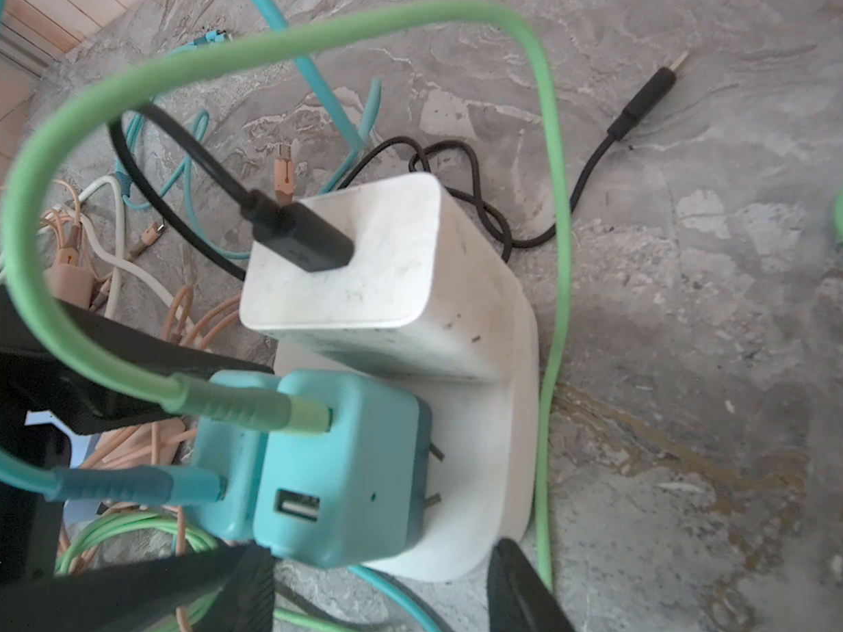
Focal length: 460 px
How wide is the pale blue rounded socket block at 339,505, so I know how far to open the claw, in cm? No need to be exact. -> 4
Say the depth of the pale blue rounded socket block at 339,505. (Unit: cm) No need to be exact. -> 10
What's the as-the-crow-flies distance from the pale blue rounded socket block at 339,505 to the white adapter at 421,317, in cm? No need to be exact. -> 4
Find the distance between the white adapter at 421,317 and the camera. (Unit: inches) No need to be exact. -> 3
